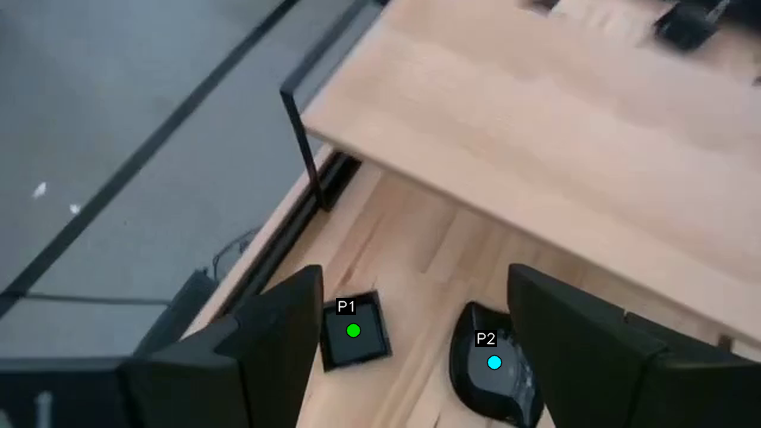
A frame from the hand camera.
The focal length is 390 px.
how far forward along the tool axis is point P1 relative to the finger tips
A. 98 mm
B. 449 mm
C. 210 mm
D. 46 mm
C. 210 mm

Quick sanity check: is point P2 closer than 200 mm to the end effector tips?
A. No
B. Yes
A. No

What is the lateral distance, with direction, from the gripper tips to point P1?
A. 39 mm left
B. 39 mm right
A. 39 mm left

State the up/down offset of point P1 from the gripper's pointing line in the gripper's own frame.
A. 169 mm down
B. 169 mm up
A. 169 mm down

